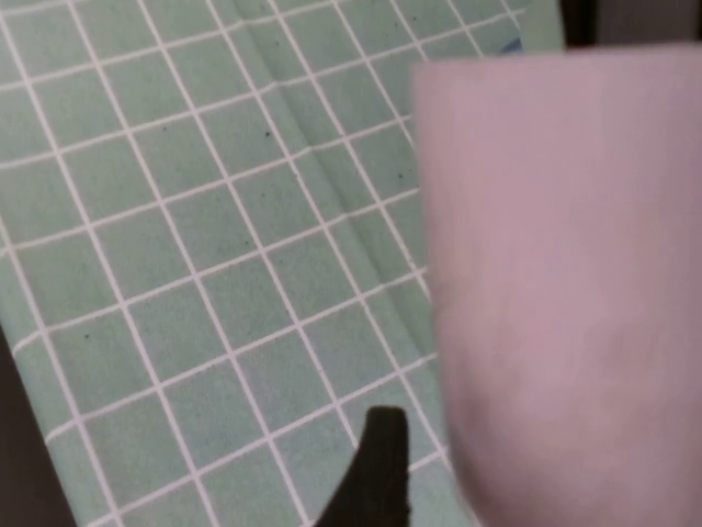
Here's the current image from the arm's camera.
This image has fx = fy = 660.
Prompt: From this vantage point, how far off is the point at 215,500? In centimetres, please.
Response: 32.4 cm

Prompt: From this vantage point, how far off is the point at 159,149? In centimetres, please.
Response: 37.7 cm

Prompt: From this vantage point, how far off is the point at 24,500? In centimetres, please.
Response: 31.1 cm

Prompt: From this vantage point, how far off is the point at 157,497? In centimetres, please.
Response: 32.0 cm

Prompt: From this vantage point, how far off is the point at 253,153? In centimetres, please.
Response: 38.8 cm

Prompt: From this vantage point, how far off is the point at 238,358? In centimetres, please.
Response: 34.8 cm

